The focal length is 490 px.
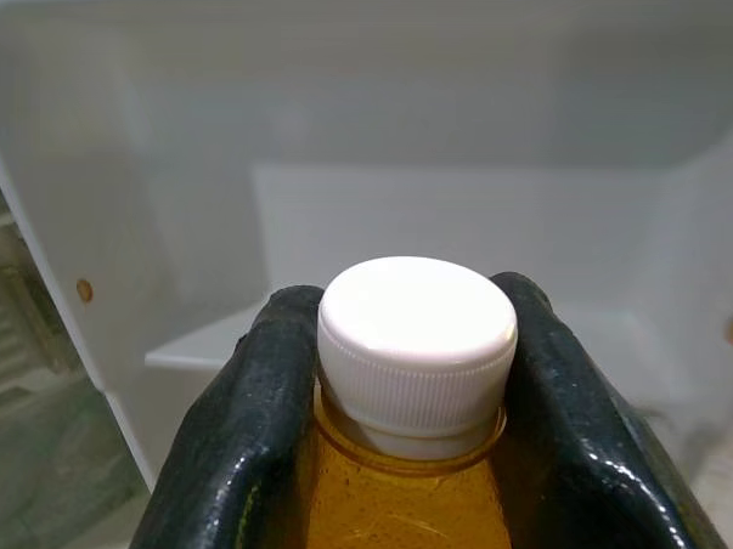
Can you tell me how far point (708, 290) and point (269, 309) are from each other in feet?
0.795

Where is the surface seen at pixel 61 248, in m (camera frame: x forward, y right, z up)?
(0.249, -0.157, 0.013)

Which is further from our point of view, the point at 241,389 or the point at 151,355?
the point at 151,355

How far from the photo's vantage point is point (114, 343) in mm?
283

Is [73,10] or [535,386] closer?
[535,386]

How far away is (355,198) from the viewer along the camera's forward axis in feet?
0.904

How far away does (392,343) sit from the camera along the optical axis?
63 mm

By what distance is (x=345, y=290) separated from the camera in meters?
0.074

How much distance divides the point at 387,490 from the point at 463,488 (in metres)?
0.011

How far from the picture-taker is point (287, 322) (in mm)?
75

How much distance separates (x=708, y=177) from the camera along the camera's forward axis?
0.229 metres

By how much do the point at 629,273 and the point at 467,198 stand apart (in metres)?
0.098

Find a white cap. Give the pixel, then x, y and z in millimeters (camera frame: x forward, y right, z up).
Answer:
[418,343], at (64, 7, -9)

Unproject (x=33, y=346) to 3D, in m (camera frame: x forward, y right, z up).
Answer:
(0.495, -0.341, -0.074)

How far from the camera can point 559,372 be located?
66 mm

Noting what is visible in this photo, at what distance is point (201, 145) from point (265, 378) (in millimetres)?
238

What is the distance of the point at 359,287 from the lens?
7.5 centimetres

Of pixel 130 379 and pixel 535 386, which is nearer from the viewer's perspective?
pixel 535 386
